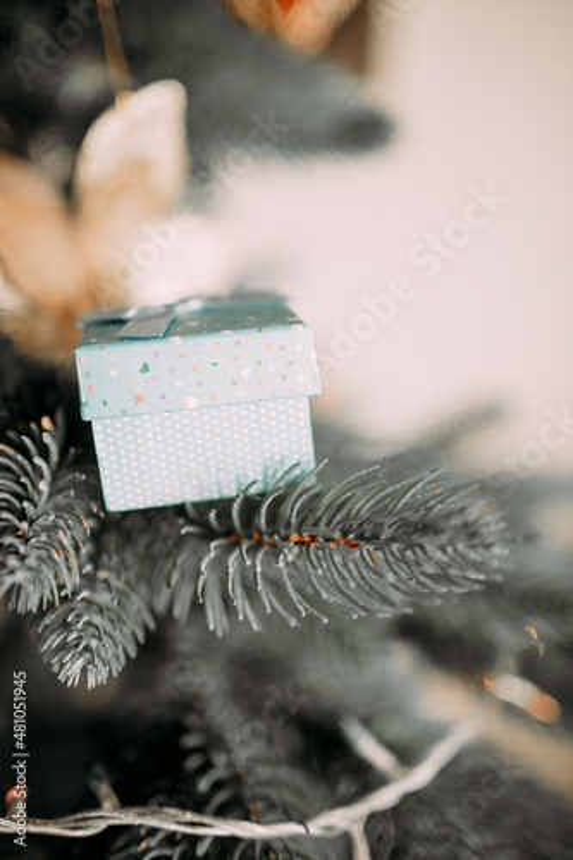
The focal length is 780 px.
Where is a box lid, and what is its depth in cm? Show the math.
Pixel: (197, 358)
Edge pixels: (78, 374), (312, 344)
Size in pixels = sqrt((312 - 78)^2 + (374 - 344)^2) = 236 px
Physical size: about 5.2 cm
Distance from the camera = focal length * physical size / size in pixels = 780 * 5.2 / 236 = 17.2 cm
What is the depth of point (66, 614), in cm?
16.0
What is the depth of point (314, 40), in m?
0.197
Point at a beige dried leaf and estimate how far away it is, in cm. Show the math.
Pixel: (129, 169)
Edge pixels: (90, 265), (169, 81)
Size in pixels = sqrt((169 - 90)^2 + (265 - 81)^2) = 200 px
Physical size: about 5.0 cm
Distance from the camera = focal length * physical size / size in pixels = 780 * 5.0 / 200 = 19.5 cm
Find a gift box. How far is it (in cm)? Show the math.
Pixel: (197, 398)
Edge pixels: (85, 418), (317, 375)
Size in pixels = sqrt((317 - 85)^2 + (418 - 375)^2) = 236 px
Physical size: about 5.3 cm
Distance from the camera = focal length * physical size / size in pixels = 780 * 5.3 / 236 = 17.5 cm
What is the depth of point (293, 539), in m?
0.159
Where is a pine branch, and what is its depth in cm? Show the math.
Pixel: (331, 547)
Edge pixels: (162, 568), (503, 527)
Size in pixels = sqrt((503 - 162)^2 + (568 - 527)^2) = 343 px
Physical size: about 7.0 cm
Distance from the camera = focal length * physical size / size in pixels = 780 * 7.0 / 343 = 15.9 cm
